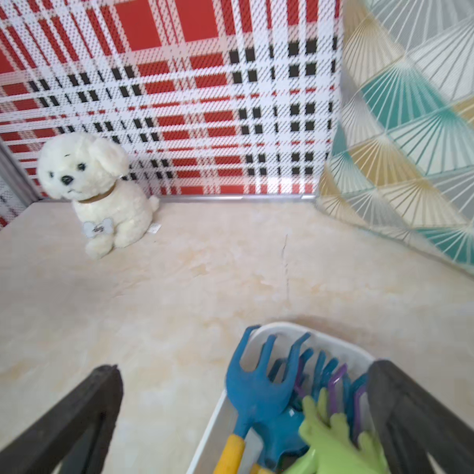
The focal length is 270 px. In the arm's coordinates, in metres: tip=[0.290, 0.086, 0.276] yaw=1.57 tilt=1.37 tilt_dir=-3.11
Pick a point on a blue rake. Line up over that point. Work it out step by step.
Blue rake: pixel (253, 394)
Where the gripper would land: below the picture
Offset right in the picture ≈ -0.016 m
Offset up in the picture ≈ 0.075 m
Picture right, in the arm's axes = (cos(yaw), sin(yaw)) = (cos(1.57), sin(1.57)) = (0.001, 1.000)
Picture up, in the arm's axes = (-sin(yaw), cos(yaw)) = (-1.000, 0.001)
Move = offset right * picture right + offset up * picture up = -0.016 * (0.001, 1.000) + 0.075 * (-1.000, 0.001) = (-0.075, -0.016) m
New position = tip + move = (0.290, 0.086) + (-0.075, -0.016) = (0.215, 0.070) m
Length of the move = sqrt((-0.075)^2 + (-0.016)^2) = 0.077 m
Lined up before moving (within 0.02 m)? 0.077 >= 0.02, so no
